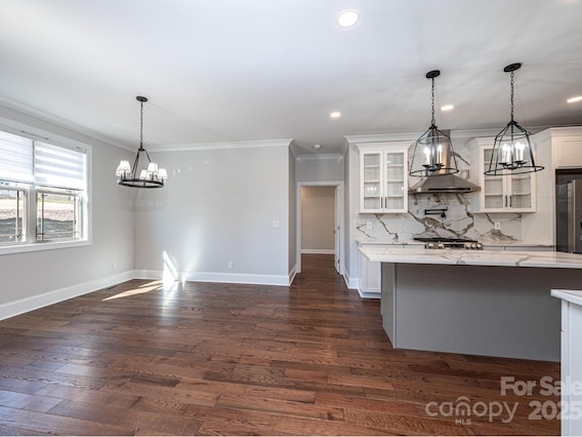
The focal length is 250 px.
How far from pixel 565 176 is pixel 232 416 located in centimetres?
523

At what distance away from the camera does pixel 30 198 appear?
326 centimetres

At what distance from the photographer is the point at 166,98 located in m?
2.94

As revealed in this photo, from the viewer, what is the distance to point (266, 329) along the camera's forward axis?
284 centimetres

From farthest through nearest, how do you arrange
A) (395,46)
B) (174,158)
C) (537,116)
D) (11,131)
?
1. (174,158)
2. (537,116)
3. (11,131)
4. (395,46)

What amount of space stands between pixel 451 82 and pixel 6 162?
539cm

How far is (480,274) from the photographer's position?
2.38 meters

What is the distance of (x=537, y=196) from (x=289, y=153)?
392 cm

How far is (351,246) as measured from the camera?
4.58 m

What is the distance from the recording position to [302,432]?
58.5 inches

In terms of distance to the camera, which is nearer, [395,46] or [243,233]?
[395,46]

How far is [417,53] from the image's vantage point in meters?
2.22

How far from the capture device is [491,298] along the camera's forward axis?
238 cm

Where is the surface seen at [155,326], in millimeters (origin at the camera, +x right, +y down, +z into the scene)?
(-1603, 1270, 2834)

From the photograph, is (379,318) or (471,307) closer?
(471,307)

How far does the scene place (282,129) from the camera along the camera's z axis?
406cm

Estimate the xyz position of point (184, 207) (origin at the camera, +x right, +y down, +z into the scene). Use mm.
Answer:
(-2165, -221, 4924)

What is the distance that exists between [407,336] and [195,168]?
446cm

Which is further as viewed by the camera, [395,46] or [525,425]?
[395,46]

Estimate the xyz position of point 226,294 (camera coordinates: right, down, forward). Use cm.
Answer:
(-108, 127, 407)

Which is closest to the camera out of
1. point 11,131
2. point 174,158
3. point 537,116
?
point 11,131

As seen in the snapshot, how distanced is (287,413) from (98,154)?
4899 millimetres

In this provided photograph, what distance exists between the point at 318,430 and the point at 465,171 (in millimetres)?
4395
